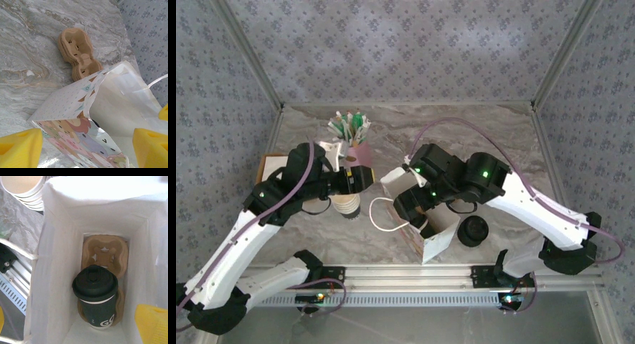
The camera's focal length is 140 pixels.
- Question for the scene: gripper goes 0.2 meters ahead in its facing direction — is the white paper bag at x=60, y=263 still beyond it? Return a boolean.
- false
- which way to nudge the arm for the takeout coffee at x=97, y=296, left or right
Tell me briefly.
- Should be right.
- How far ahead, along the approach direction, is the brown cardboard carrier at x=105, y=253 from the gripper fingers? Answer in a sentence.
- It's 0.262 meters.
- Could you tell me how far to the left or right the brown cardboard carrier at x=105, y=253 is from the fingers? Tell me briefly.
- Probably 0.100 meters to the right.
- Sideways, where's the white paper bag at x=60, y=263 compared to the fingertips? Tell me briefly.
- Approximately 0.011 meters to the left.
